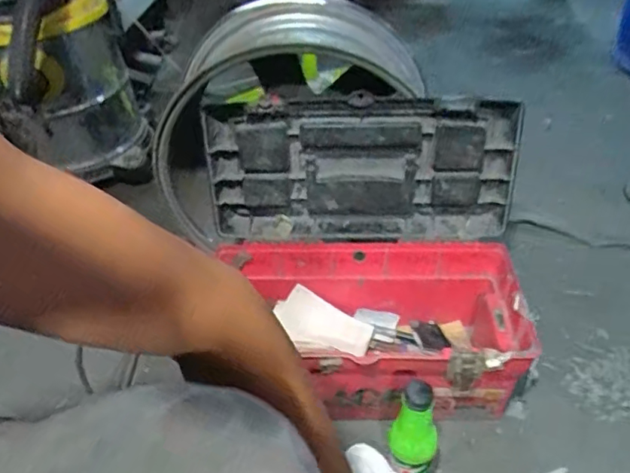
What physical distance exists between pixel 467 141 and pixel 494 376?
1.029 ft

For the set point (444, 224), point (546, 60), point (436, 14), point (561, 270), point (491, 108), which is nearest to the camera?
point (491, 108)

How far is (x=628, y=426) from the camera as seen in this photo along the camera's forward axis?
0.739 meters

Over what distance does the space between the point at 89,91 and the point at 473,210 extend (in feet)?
2.727

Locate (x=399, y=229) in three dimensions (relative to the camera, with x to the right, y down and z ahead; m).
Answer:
(0.130, -0.011, 0.833)

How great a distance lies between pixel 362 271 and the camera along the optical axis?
2.712ft

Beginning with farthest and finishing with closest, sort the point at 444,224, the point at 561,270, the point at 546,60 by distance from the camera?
1. the point at 546,60
2. the point at 561,270
3. the point at 444,224

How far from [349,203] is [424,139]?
14.8 centimetres

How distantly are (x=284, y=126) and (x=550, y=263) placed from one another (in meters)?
0.581

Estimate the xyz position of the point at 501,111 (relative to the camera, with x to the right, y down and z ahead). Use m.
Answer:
(0.245, -0.164, 0.705)

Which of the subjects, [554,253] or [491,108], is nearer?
[491,108]

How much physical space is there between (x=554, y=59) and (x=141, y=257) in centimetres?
166.1

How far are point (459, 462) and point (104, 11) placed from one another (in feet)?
3.404

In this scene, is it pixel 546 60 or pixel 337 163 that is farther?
pixel 546 60

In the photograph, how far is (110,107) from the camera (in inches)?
50.87

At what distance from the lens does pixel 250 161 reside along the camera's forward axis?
771 millimetres

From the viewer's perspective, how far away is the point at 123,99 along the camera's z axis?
4.291ft

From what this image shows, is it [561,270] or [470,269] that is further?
[561,270]

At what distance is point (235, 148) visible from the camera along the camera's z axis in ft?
2.513

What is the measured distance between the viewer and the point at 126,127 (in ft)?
4.361

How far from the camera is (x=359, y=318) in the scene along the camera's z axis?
2.863ft

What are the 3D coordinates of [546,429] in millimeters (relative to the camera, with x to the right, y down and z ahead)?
(321, 267, 740)

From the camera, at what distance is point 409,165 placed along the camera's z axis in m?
0.773
